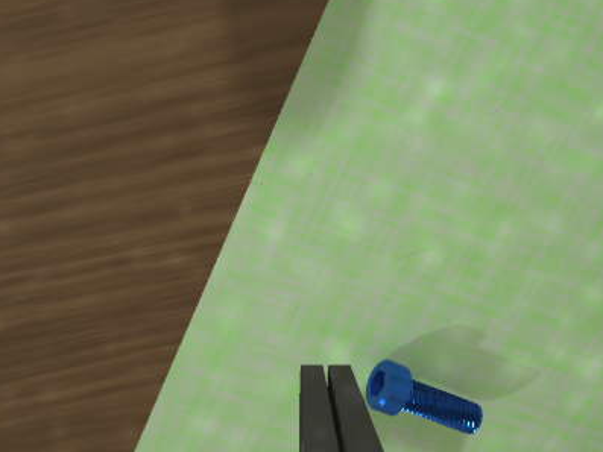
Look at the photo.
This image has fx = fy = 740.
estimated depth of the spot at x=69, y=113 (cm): 22.3
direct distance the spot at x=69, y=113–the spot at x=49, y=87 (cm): 1.0
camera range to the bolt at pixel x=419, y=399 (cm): 27.0
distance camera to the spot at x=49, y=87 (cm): 21.9
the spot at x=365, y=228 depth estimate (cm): 25.3
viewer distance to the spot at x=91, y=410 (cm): 27.4
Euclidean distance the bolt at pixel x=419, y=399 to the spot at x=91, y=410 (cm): 12.1
